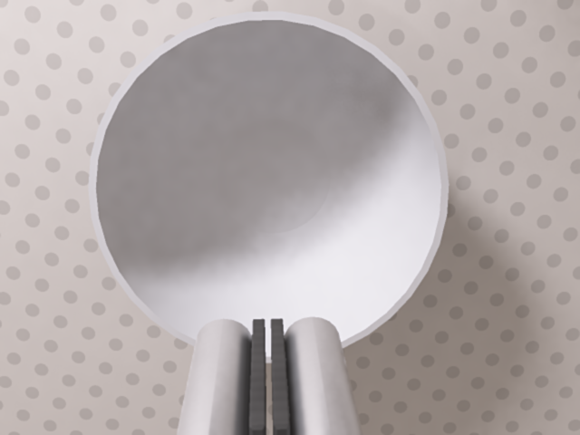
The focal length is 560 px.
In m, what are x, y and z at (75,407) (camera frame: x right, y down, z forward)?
(-0.119, 0.105, 0.310)

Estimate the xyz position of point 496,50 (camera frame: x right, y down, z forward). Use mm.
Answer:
(96, -78, 262)

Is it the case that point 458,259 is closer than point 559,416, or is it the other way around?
point 458,259

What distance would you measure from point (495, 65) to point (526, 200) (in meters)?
0.069

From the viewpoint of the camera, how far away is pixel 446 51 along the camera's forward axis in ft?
0.860

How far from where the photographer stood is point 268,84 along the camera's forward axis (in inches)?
10.06

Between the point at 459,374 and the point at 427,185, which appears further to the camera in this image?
the point at 459,374

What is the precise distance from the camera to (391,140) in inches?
9.74

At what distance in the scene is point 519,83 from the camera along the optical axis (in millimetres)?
266

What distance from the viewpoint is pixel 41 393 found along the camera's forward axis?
308 mm

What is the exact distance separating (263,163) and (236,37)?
0.067m

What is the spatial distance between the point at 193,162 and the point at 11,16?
106mm

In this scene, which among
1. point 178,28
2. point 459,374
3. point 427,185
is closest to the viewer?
point 427,185

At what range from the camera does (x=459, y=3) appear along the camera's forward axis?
25.7cm

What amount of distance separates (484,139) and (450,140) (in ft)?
0.053

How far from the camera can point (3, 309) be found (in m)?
0.295

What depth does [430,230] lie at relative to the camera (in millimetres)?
231
